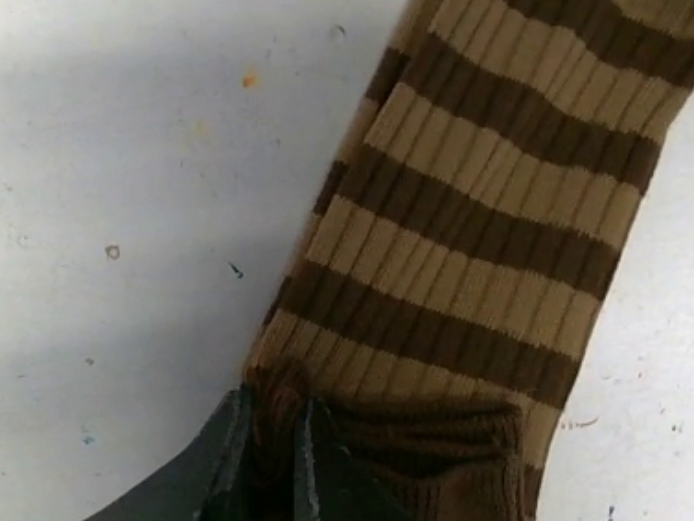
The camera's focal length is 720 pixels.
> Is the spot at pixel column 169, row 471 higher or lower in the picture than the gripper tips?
The spot at pixel column 169, row 471 is lower in the picture.
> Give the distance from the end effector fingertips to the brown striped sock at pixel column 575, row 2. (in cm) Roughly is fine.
That's about 11 cm.
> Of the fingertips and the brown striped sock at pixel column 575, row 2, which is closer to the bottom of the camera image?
The fingertips are closer to the bottom edge than the brown striped sock at pixel column 575, row 2.
